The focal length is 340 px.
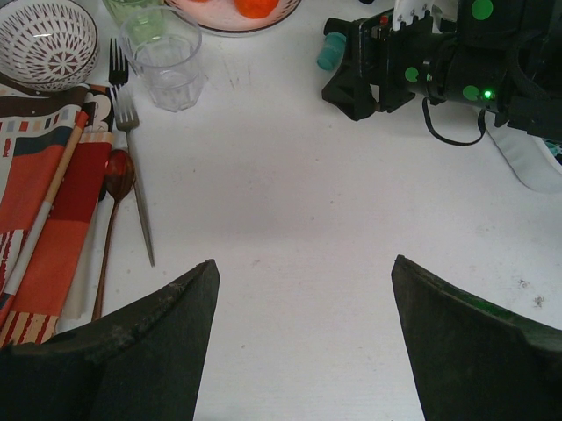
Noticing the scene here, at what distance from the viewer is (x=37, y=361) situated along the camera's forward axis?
0.048m

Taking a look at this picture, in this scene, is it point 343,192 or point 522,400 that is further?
point 343,192

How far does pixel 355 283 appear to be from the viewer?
0.389 metres

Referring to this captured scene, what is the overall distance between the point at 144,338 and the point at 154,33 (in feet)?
1.382

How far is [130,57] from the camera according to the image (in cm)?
34.9

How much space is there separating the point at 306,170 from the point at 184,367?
0.339 m

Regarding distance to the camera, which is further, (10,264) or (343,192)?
(343,192)

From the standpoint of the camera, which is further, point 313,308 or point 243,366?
point 313,308

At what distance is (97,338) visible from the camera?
69 mm

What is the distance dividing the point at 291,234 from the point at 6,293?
0.926ft

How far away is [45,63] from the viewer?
0.406 meters

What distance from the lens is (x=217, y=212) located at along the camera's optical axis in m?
0.395

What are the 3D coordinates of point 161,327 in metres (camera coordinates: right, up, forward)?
(-0.031, -0.029, 0.087)

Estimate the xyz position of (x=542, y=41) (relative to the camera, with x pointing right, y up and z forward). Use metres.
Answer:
(0.188, 0.123, 0.246)

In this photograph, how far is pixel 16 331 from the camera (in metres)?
0.314

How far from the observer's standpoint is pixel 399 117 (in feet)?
1.523

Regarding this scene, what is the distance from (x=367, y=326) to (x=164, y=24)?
0.417 m

